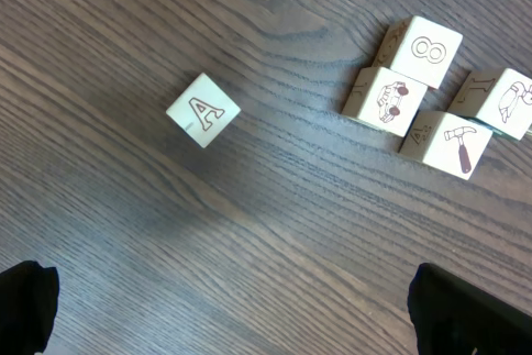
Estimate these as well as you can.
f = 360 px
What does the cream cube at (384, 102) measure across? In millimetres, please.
36 mm
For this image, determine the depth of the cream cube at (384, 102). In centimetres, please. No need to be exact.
19 cm
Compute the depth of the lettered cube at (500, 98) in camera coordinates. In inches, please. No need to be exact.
8 in
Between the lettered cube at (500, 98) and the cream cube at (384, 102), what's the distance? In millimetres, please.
65 mm
